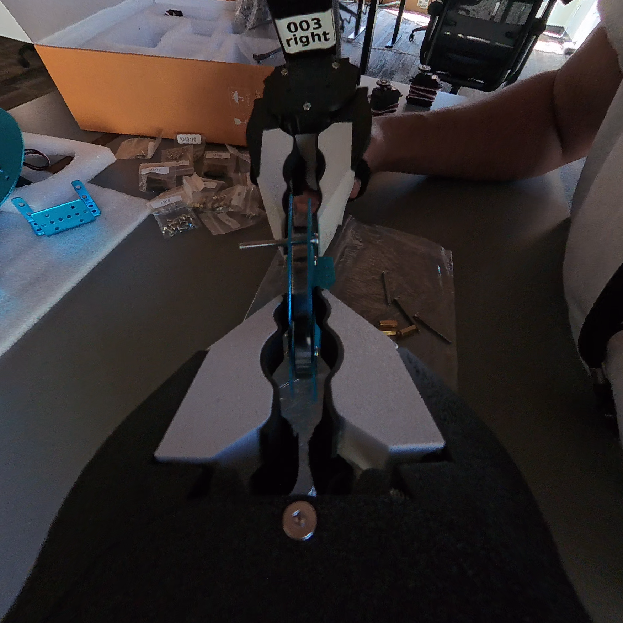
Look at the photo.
The surface at (37, 177) lies at roughly 315 mm from the camera.
The surface at (467, 159) has a depth from the camera of 336 mm.
The direct distance between the surface at (427, 472) and the surface at (434, 288) works out to 239 mm.
The surface at (474, 249) has a depth from the camera of 312 mm.
From the viewpoint of this photo, the surface at (427, 472) is 60 mm away.
